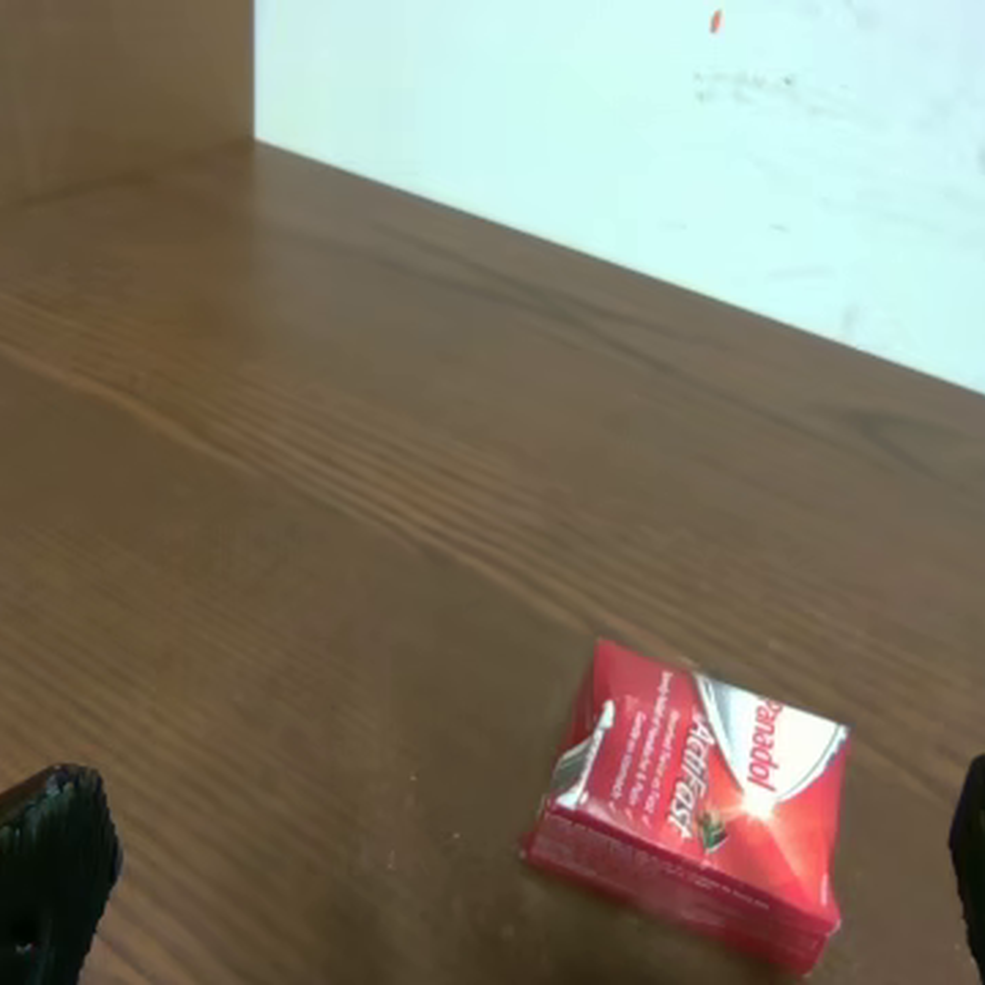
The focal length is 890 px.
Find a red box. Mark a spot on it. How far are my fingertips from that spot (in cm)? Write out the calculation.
Where the fingertips would meet: at (505, 808), depth ~ 9.5 cm
Red box: at (690, 805), depth ~ 24.8 cm
Ahead = object depth - fingertip depth = 24.8 - 9.5 = 15.3 cm
Right of the fingertips ~ 5.0 cm
Down from the fingertips ~ 5.4 cm
Total distance = sqrt(ahead**2 + right**2 + down**2) = sqrt(15.3**2 + 5.0**2 + 5.4**2) = 17.0 cm
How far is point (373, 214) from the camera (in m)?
0.639
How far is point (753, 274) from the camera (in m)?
0.587
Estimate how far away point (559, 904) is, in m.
0.255
